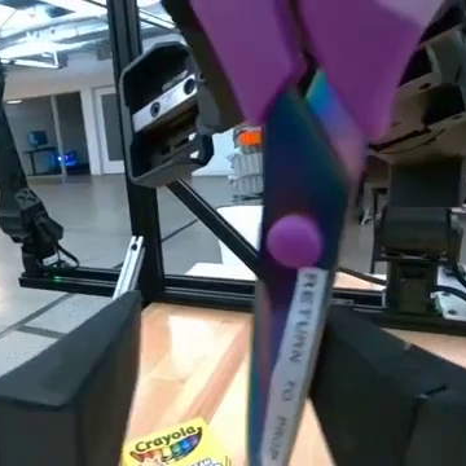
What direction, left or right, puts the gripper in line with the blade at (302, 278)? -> Right, judging by the image.
